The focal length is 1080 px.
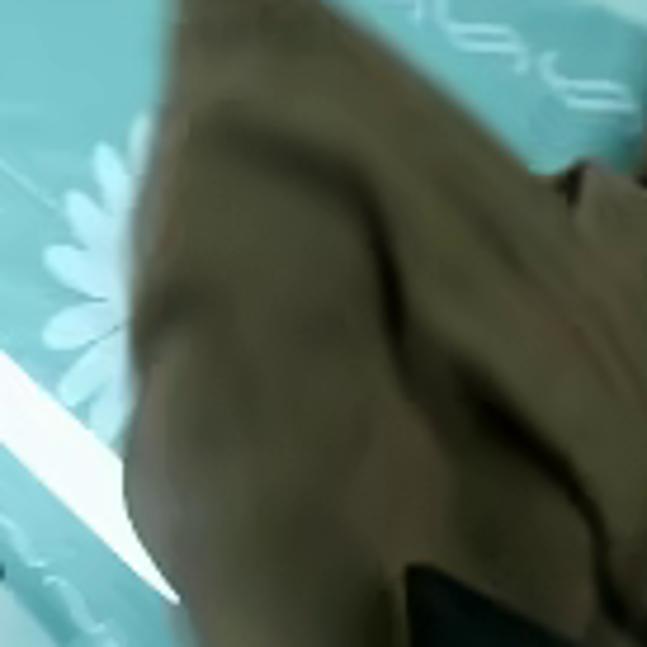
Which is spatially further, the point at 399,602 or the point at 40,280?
the point at 40,280

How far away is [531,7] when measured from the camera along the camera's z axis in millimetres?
291

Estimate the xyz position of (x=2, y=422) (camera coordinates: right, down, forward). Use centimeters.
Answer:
(-12.4, 3.8, 40.7)

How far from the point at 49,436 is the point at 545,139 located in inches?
8.20

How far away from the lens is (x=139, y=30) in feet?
1.209

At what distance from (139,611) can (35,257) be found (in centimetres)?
13.6

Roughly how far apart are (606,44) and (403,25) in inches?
2.28

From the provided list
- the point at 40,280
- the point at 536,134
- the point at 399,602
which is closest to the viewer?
the point at 399,602

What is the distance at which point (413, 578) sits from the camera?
0.638 feet

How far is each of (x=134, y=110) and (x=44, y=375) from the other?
0.336 ft

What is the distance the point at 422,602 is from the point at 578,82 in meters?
0.153

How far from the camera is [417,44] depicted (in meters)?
0.308

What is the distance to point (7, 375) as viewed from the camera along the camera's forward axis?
40.5cm

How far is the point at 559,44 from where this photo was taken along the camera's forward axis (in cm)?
28.7

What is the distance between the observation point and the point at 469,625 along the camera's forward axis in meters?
0.167

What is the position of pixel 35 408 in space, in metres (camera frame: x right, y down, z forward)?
(-0.108, 0.032, 0.396)

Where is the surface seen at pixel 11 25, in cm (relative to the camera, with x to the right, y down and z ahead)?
(-11.8, -11.3, 40.6)

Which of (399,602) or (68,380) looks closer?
(399,602)

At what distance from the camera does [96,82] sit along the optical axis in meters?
0.379

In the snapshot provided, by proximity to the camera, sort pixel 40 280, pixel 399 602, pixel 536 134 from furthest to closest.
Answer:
pixel 40 280 → pixel 536 134 → pixel 399 602

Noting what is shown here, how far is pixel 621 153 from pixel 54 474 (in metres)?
0.227

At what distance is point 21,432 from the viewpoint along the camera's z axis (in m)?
0.400
